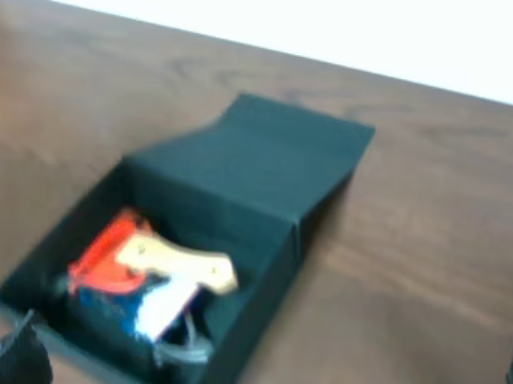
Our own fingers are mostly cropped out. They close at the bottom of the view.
**Question:** Determine the axial distance between the fingertips and the box at (x=231, y=186).
(a) 0.362 metres
(b) 0.232 metres
**Answer:** a

**Question:** Report fingertip-to-cream handle range.
(a) 0.787 metres
(b) 0.367 metres
**Answer:** b

**Question:** How far do I need to slide sideways to line up with the box at (x=231, y=186)?
(a) left: 0.046 metres
(b) right: 0.046 metres
**Answer:** a

